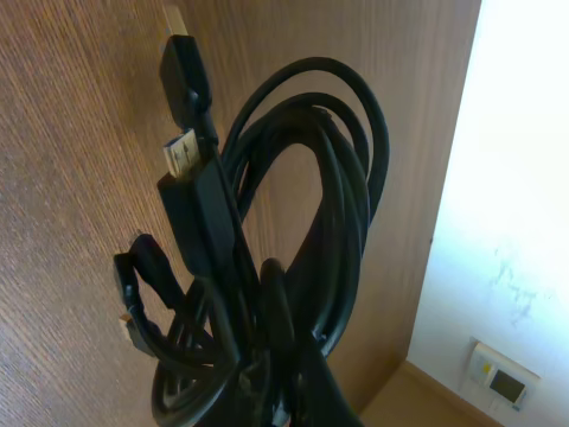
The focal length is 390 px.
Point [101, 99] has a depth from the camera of 21.2 cm.
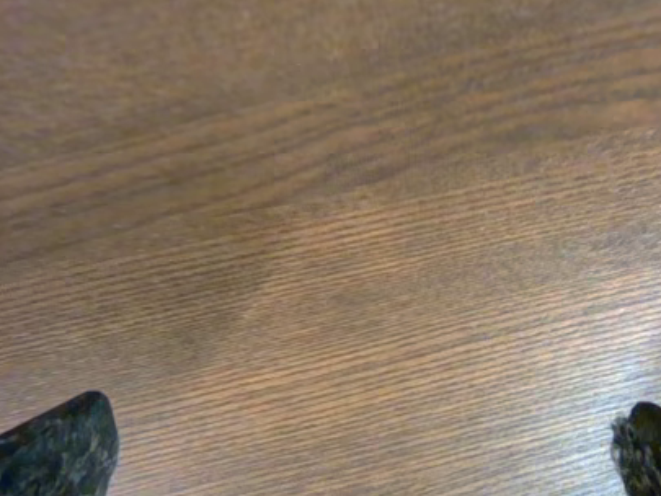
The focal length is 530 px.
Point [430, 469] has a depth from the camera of 17.7 cm.
